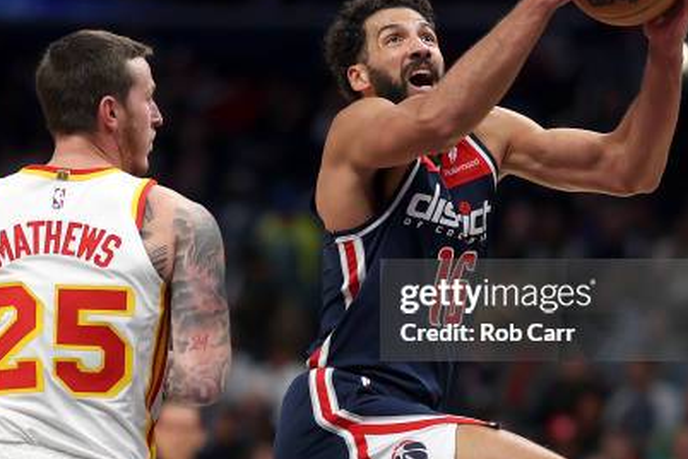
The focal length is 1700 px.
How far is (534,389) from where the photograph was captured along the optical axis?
12.2 metres

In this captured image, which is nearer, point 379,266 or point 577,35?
point 379,266

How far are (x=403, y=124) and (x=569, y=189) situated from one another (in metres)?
1.17

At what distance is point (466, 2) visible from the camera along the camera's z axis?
61.0ft

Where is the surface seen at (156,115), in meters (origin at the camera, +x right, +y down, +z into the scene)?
(-0.51, -0.31, 4.63)

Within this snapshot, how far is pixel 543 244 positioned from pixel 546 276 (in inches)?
159

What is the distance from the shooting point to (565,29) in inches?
683

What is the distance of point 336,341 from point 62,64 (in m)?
1.19

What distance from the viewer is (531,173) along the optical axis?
561 centimetres

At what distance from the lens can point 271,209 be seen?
1605cm

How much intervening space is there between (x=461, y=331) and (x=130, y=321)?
1516 mm

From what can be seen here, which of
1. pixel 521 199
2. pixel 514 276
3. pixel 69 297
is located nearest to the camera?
pixel 69 297

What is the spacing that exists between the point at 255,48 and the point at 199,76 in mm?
876

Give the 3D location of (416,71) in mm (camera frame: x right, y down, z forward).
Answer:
(225, -490, 5271)

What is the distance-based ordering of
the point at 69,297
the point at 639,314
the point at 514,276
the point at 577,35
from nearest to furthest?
the point at 69,297, the point at 514,276, the point at 639,314, the point at 577,35

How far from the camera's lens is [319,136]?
16.9m

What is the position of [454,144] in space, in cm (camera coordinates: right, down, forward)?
(31, -24, 486)

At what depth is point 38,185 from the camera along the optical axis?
4.42 m

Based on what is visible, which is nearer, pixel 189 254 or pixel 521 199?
pixel 189 254

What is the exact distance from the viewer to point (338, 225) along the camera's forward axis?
5.07 m

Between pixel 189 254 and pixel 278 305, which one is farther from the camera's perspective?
pixel 278 305

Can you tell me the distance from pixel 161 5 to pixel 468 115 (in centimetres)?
1607

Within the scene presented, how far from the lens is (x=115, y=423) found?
4.28m
